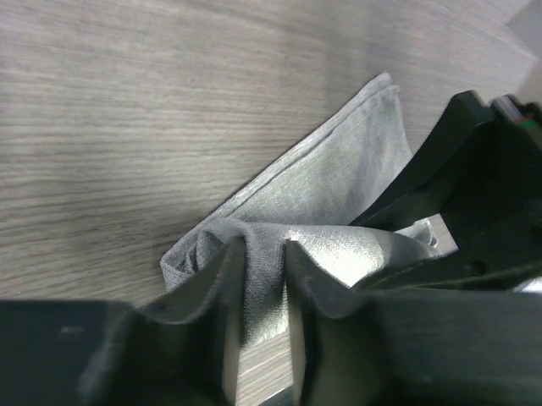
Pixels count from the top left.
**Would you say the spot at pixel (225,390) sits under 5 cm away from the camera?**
no

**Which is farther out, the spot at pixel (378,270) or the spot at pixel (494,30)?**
the spot at pixel (494,30)

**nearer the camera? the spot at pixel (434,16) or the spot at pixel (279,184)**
the spot at pixel (279,184)

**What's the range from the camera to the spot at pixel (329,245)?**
17.0 cm

